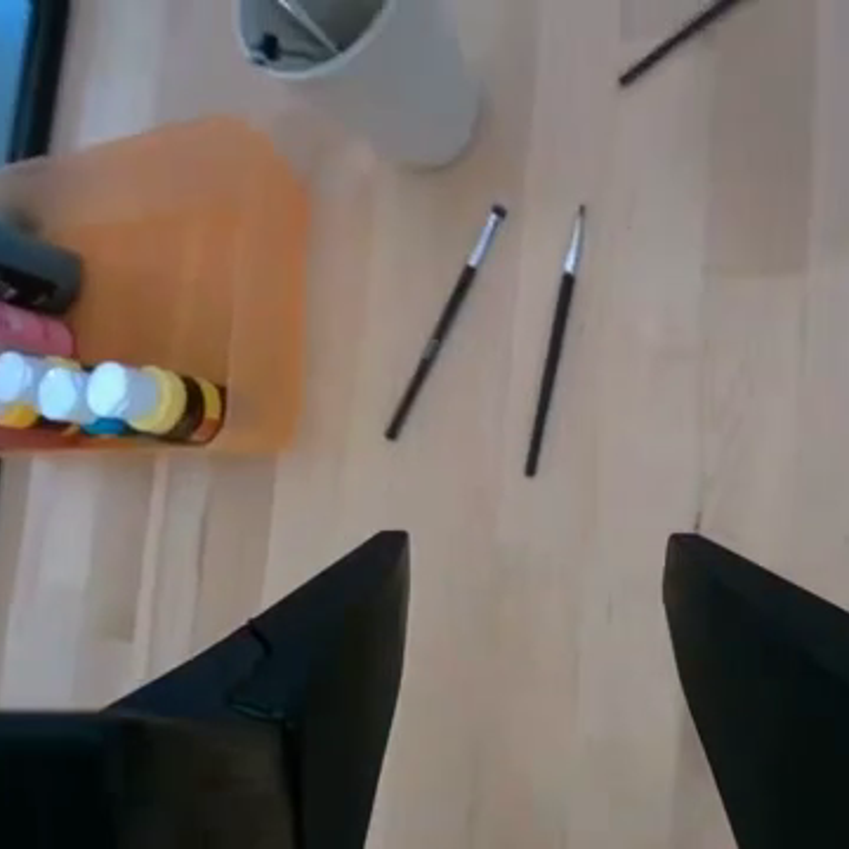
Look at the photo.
In the wrist view, how should the gripper be shifted to sit in line with the cup (m)? Reply in plain English. Answer: For a straight-on approach to the cup, shift the end effector 0.052 meters left and 0.095 meters up.
Report the distance the cup lies ahead of the fingertips along the gripper's heading. Report lengths in m. Reply in plain English. Answer: Along the tool axis, the cup sits beyond the tool tip by 0.256 meters.
